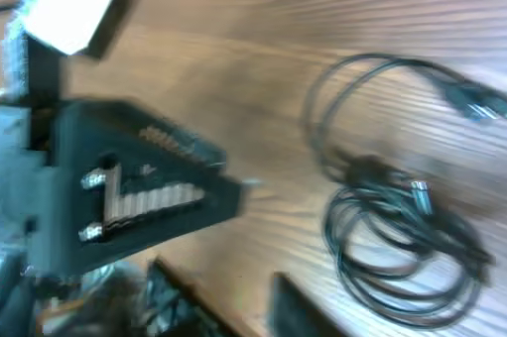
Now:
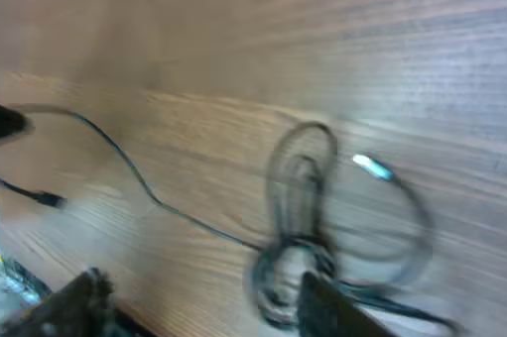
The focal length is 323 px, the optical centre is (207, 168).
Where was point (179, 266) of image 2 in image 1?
[251, 243]
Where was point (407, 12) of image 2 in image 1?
out of view
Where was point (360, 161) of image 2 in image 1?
out of view
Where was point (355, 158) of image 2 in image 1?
out of view
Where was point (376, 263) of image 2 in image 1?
out of view
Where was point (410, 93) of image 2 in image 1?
out of view
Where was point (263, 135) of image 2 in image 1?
[385, 96]
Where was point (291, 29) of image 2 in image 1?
out of view
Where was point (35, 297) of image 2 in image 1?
hidden
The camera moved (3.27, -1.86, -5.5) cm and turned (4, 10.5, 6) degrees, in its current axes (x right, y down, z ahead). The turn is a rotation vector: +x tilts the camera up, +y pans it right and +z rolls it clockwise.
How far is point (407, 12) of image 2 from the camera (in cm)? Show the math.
Match in image 1: out of view, so can't triangulate
Depth ≈ 27.7 cm
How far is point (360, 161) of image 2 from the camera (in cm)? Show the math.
Match in image 1: out of view, so can't triangulate
Depth ≈ 30.9 cm
